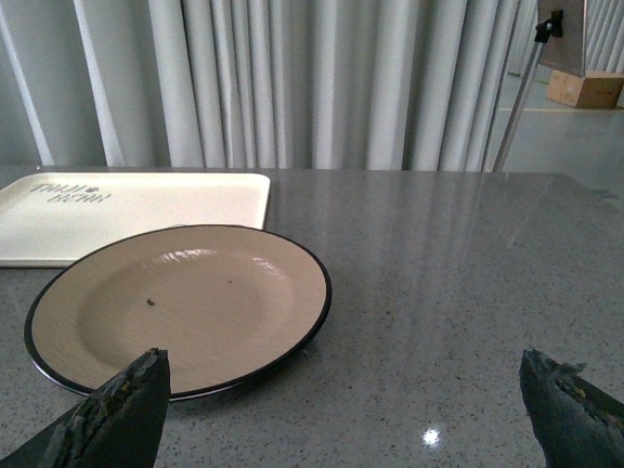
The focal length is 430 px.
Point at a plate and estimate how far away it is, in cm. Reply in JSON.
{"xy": [231, 298], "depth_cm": 37.0}
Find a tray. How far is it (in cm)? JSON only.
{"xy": [48, 219], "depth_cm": 55.2}
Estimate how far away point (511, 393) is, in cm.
30.6
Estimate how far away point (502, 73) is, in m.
0.660
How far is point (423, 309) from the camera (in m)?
0.393
